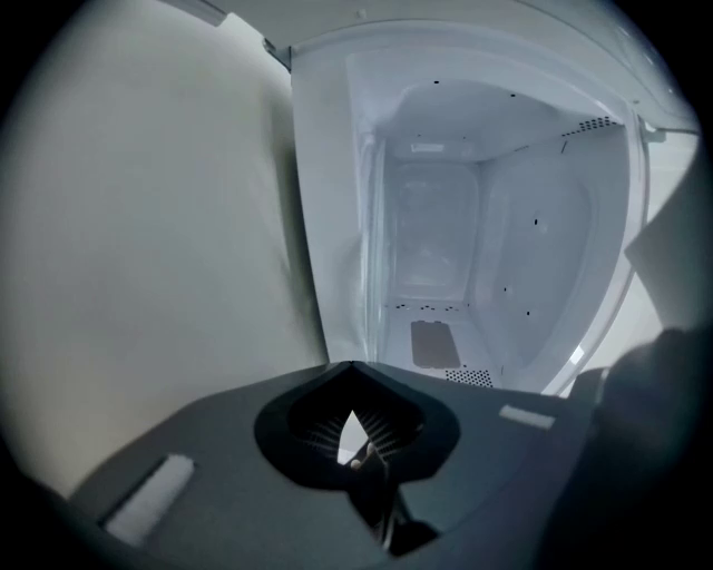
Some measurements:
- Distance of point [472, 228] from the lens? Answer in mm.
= 271
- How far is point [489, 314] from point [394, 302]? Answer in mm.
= 187
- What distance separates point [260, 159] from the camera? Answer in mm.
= 67
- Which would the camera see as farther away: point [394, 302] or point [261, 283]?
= point [394, 302]
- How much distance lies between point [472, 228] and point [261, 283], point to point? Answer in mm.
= 347
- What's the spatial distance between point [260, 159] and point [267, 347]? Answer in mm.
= 102
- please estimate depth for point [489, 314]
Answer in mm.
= 241
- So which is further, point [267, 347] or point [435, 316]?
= point [435, 316]
